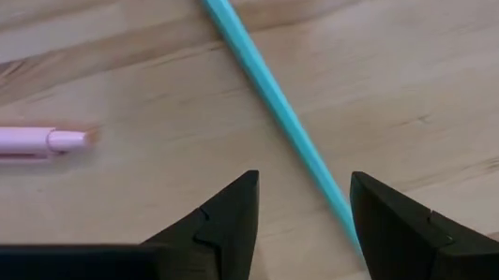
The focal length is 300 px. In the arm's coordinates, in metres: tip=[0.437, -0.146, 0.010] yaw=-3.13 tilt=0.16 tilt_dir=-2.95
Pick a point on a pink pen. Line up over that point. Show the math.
Pink pen: at (32, 139)
Where the gripper would land: (300, 166)
Gap right in the image ≈ -0.096 m
Gap up in the image ≈ 0.018 m
Image right, in the arm's axes = (cos(yaw), sin(yaw)) = (cos(-3.13), sin(-3.13)) = (-1.000, -0.012)
Image up, in the arm's axes = (-sin(yaw), cos(yaw)) = (0.012, -1.000)
Move = gap right * image right + gap up * image up = -0.096 * (-1.000, -0.012) + 0.018 * (0.012, -1.000) = (0.096, -0.017) m
New position = tip + move = (0.437, -0.146) + (0.096, -0.017) = (0.533, -0.163) m
Length of the move = sqrt(0.096^2 + (-0.017)^2) = 0.097 m
Lined up before moving (within 0.02 m)? 0.097 >= 0.02, so no
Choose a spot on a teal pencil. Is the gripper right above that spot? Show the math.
Teal pencil: at (269, 93)
Where the gripper would land: (300, 166)
Gap right in the image ≈ -0.013 m
Gap up in the image ≈ 0.031 m
Image right, in the arm's axes = (cos(yaw), sin(yaw)) = (cos(-3.13), sin(-3.13)) = (-1.000, -0.012)
Image up, in the arm's axes = (-sin(yaw), cos(yaw)) = (0.012, -1.000)
Move = gap right * image right + gap up * image up = -0.013 * (-1.000, -0.012) + 0.031 * (0.012, -1.000) = (0.013, -0.031) m
New position = tip + move = (0.437, -0.146) + (0.013, -0.031) = (0.450, -0.177) m
Length of the move = sqrt(0.013^2 + (-0.031)^2) = 0.034 m
Lined up (within 0.02 m)? 0.034 >= 0.02, so no
